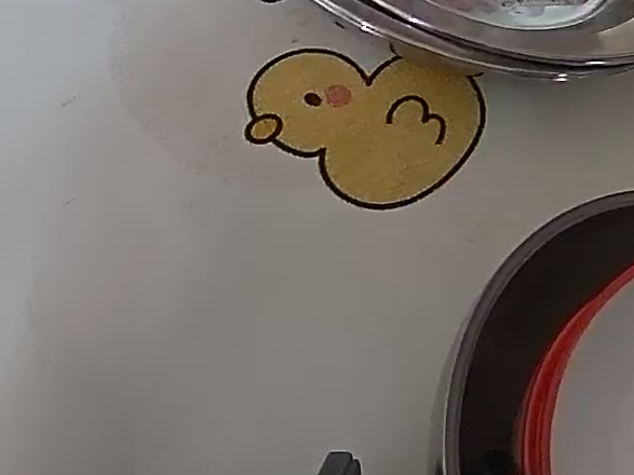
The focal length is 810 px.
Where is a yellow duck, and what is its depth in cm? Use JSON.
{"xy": [369, 132], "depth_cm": 22.8}
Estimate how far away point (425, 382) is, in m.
0.201
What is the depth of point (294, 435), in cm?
18.6
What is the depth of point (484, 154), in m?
0.236
